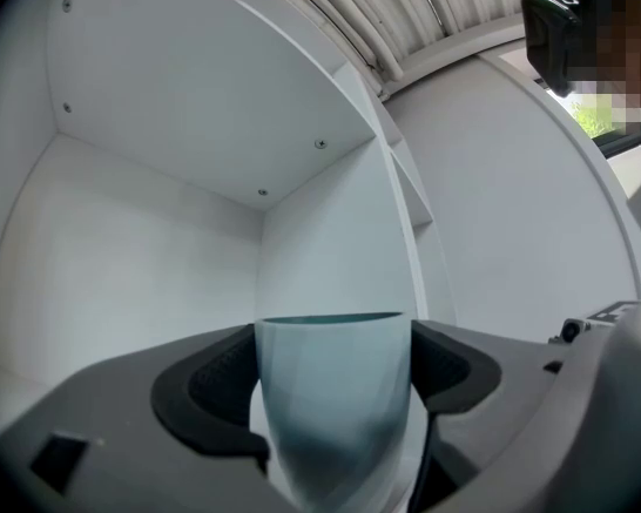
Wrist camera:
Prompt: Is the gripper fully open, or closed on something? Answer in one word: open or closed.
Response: Closed

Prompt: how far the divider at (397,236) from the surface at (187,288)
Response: 25.6 centimetres.

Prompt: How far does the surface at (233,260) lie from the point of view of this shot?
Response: 26.1 centimetres.

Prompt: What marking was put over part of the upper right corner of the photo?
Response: A blocky, pixelated mosaic covers part of that corner.

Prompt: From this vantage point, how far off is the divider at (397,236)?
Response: 13.3 centimetres.

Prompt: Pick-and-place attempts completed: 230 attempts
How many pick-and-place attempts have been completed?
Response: 230 pick-and-place attempts have been completed.

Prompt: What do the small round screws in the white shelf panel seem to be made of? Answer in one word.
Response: Metal

